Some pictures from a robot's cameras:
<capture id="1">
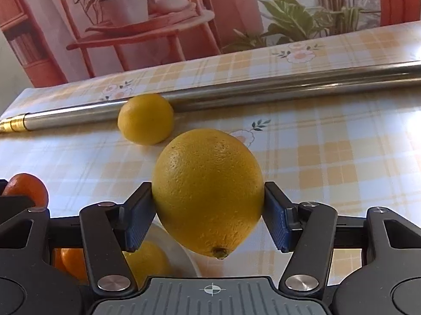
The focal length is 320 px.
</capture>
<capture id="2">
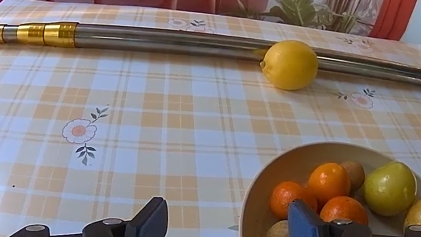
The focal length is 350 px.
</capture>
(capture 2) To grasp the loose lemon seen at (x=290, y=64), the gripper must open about 64 mm.
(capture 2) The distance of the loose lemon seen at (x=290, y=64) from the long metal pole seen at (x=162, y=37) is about 149 mm.
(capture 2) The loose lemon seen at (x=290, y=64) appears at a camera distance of 366 mm.
